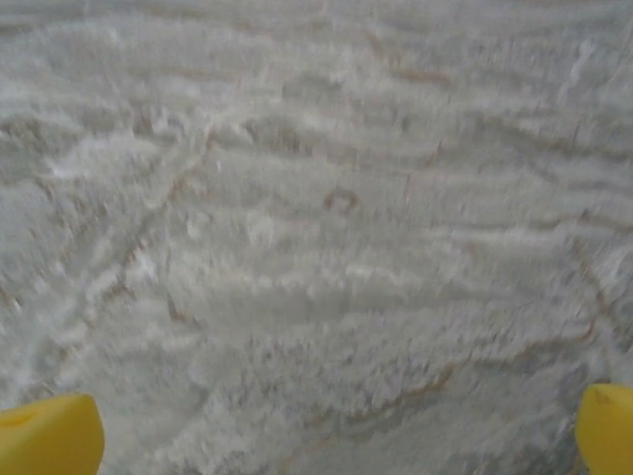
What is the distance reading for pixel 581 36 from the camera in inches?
10.25

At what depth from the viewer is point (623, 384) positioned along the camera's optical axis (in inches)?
6.30

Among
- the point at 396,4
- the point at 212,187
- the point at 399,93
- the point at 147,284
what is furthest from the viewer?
the point at 396,4

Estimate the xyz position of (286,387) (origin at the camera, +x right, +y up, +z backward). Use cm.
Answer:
(-1.0, -5.2, -17.0)

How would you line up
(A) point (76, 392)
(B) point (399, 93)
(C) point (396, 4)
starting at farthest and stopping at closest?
(C) point (396, 4) > (B) point (399, 93) > (A) point (76, 392)

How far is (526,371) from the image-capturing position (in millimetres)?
166

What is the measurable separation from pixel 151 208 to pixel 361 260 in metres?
0.10

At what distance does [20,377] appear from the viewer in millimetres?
180

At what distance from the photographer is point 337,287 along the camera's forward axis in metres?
0.19

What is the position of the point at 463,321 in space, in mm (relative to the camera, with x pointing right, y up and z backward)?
(54, -31, -177)

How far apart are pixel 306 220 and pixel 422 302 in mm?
60

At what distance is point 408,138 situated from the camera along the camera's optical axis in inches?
9.00

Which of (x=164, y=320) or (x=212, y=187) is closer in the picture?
(x=164, y=320)

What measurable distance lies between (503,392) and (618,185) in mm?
109

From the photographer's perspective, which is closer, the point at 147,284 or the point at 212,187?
the point at 147,284

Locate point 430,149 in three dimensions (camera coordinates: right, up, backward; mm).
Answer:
(53, 41, -224)

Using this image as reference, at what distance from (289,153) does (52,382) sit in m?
0.13

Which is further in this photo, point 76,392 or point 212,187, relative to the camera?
point 212,187

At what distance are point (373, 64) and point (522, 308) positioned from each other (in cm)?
15.3

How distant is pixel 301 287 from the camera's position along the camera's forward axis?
0.19 m

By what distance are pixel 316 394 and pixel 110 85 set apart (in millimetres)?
204

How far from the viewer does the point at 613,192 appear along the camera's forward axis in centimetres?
20.3

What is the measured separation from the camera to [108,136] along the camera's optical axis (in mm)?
246
